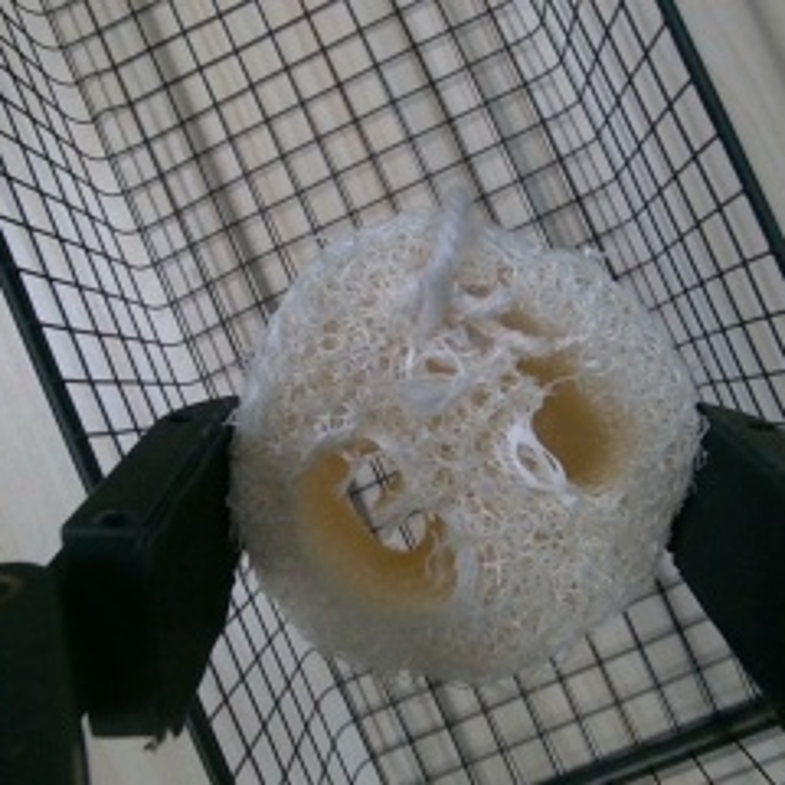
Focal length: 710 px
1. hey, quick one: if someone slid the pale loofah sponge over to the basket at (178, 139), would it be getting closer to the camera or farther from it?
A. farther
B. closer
A
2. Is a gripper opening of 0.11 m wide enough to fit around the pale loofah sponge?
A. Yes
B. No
A
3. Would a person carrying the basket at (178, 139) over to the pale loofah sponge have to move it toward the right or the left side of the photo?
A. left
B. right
B
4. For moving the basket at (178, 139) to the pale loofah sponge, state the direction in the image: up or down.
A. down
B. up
A
